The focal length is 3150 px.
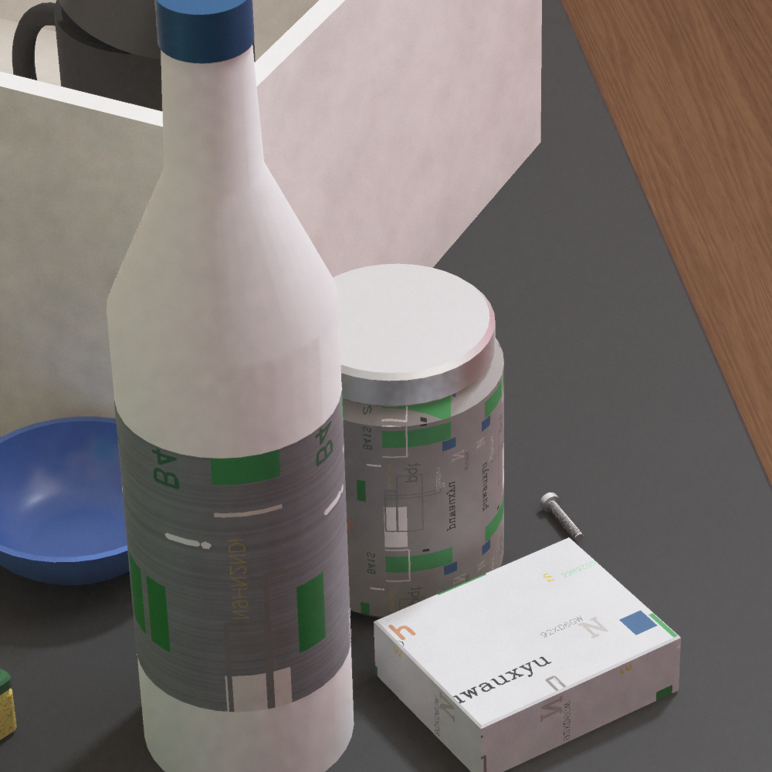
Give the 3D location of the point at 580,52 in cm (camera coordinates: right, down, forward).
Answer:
(9.4, -16.2, 152.7)

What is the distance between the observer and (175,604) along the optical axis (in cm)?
106.5

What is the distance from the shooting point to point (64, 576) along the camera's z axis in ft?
3.872

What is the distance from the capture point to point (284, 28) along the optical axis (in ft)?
4.860

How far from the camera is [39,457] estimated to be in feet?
4.080

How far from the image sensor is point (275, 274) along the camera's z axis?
100.1 centimetres

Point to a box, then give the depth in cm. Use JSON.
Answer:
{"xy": [526, 657], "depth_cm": 112.7}

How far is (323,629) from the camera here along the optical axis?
108.3 cm

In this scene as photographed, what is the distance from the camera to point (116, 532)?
1.226 m

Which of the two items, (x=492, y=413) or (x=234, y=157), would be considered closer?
(x=234, y=157)

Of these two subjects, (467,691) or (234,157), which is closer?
(234,157)

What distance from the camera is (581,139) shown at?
1462mm

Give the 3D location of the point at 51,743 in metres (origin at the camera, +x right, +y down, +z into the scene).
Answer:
(-0.121, 0.129, 1.135)

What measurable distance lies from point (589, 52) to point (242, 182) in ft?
7.868

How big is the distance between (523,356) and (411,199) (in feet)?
0.271

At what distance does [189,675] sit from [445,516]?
0.126 m

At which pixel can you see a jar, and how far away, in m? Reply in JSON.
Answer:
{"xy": [419, 434], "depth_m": 1.129}

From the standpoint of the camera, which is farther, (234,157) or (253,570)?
(253,570)

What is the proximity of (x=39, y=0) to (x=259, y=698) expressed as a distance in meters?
0.559
